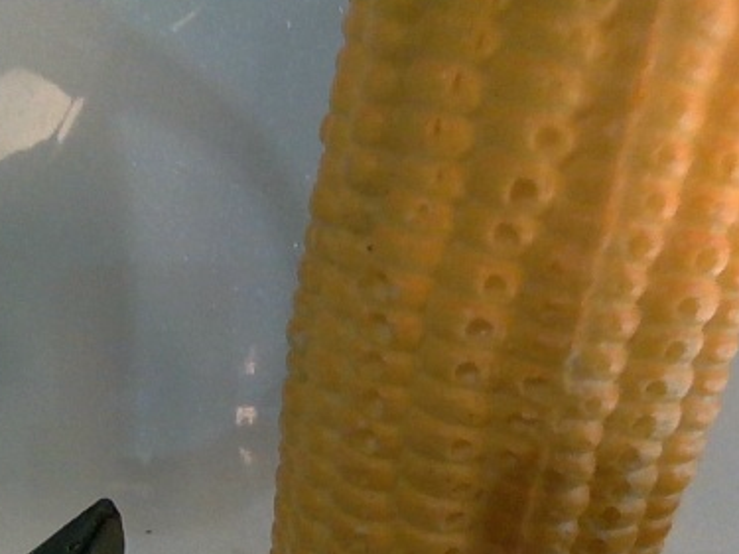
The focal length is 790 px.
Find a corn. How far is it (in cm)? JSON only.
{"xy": [584, 68], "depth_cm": 6.5}
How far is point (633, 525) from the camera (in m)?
0.080
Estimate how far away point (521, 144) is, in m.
0.067
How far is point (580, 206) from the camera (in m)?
0.068
